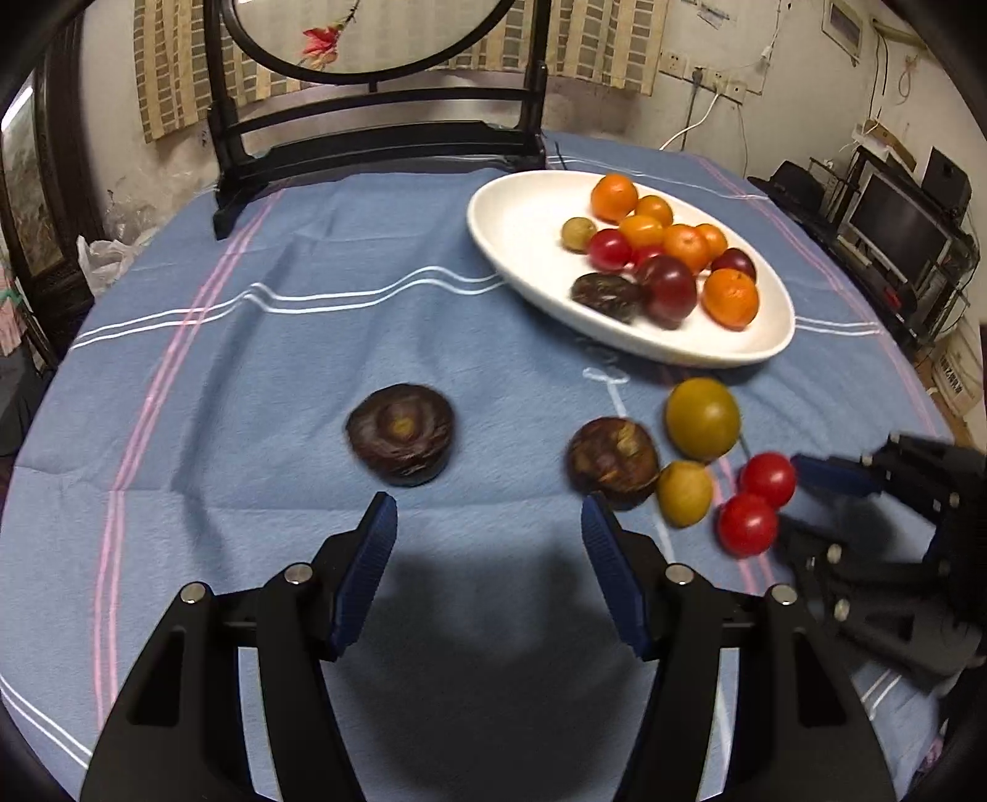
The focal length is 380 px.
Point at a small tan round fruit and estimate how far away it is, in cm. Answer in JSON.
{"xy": [683, 483], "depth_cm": 13.8}
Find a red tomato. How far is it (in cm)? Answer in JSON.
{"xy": [769, 477], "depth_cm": 14.0}
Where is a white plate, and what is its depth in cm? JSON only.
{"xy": [516, 215], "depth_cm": 27.4}
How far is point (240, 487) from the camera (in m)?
0.14
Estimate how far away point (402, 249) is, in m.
0.26
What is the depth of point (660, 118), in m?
0.81
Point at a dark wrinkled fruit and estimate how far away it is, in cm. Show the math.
Location: (402, 427)
Edges: (369, 395), (442, 468)
Apparent size = √((442 − 369)² + (468 − 395)²) = 103 px
Real size ≈ 4.3 cm
Distance = focal length × real size / apparent size = 380 × 4.3 / 103 = 15.9 cm
